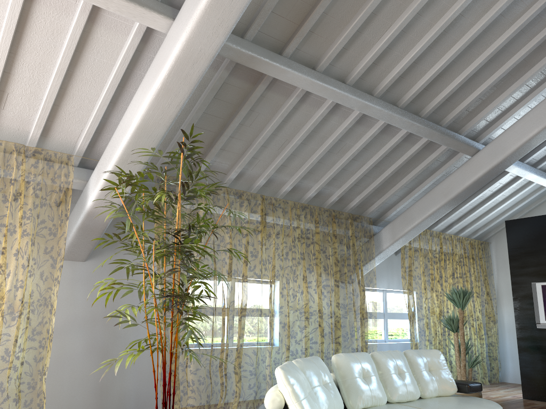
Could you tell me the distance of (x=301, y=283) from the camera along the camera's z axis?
1087cm

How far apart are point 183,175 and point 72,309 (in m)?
1.89

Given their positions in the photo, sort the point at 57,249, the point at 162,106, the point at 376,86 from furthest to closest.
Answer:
the point at 57,249, the point at 376,86, the point at 162,106

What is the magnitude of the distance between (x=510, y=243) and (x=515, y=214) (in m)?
1.84

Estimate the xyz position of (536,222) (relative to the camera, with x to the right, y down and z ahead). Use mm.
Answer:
(3896, 264, 7001)

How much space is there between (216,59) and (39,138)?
71.3 inches

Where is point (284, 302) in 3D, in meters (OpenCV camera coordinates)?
(0.27, 2.18, 10.52)

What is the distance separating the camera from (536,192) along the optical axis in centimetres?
818

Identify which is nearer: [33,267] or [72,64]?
[72,64]

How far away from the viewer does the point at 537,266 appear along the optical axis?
688cm

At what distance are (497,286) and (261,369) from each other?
4.91m

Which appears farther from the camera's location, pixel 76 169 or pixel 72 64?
pixel 76 169

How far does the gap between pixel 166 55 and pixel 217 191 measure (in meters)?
7.10

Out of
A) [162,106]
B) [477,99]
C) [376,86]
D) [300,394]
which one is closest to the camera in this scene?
[300,394]

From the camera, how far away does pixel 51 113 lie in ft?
14.0

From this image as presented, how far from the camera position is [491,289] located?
1565 cm

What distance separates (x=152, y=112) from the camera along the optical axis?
3.83 metres

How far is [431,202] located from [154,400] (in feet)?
14.5

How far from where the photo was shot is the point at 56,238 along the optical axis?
33.9 ft

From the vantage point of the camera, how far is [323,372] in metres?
3.51

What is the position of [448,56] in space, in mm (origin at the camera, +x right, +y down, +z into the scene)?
(1835, -1550, 4952)

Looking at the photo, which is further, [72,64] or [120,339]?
[120,339]

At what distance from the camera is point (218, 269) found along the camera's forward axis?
34.5 feet
